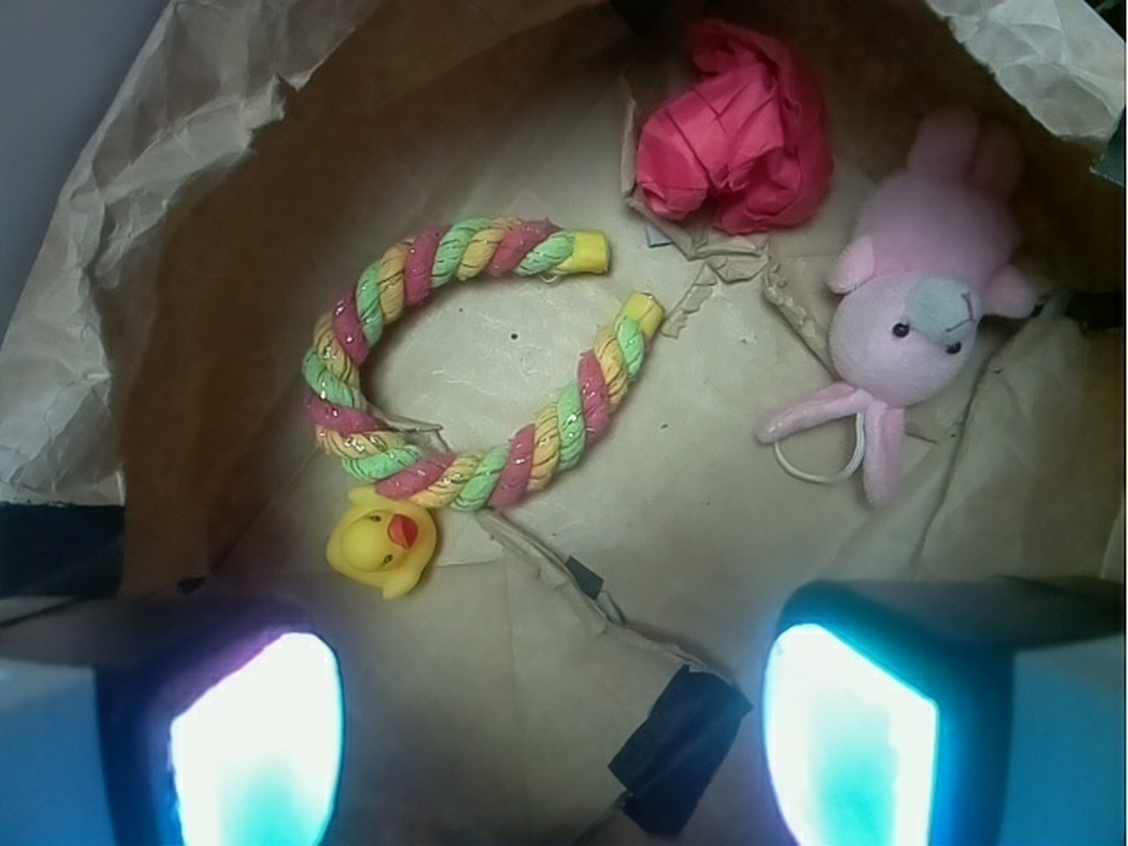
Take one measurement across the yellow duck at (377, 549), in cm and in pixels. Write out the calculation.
Real size ≈ 2.8 cm
Opposite edges: (362, 582), (402, 501)
Apparent size = sqrt((402 - 362)^2 + (582 - 501)^2) = 90 px
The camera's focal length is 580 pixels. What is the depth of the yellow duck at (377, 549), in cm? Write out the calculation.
Depth = focal length * real size / apparent size = 580 * 2.8 / 90 = 18.0 cm
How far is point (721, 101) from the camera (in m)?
0.136
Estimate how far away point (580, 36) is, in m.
0.174
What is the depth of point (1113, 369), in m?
0.129
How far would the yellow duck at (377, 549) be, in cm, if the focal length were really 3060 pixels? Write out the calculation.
Depth = focal length * real size / apparent size = 3060 * 2.8 / 90 = 95.2 cm
